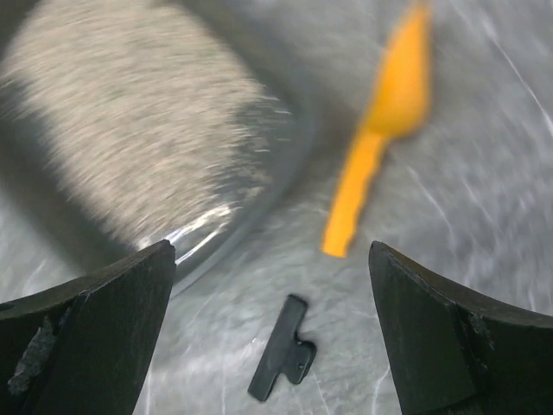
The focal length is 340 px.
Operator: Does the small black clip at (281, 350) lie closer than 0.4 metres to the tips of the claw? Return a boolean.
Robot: True
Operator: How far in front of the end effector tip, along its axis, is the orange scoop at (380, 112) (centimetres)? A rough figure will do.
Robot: 16 centimetres
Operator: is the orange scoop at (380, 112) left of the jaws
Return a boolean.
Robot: False
